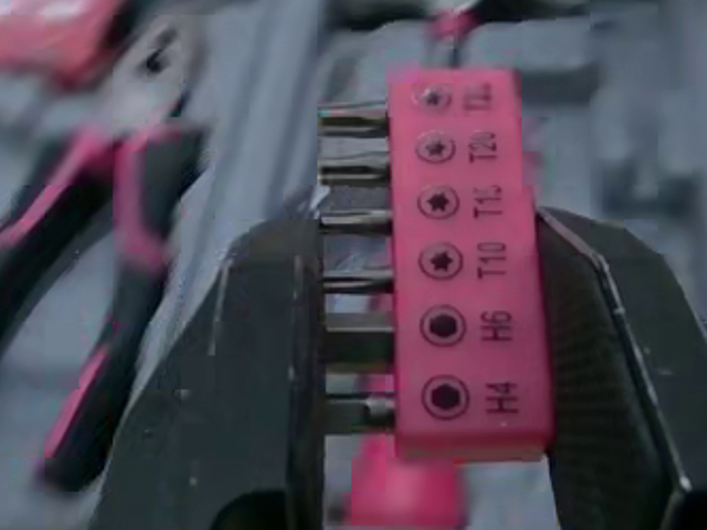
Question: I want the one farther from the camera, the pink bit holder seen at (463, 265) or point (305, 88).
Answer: Point (305, 88)

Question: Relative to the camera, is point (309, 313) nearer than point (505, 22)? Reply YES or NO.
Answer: YES

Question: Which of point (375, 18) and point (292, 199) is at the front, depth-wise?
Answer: Point (292, 199)

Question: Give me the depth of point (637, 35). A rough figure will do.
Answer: 26 cm

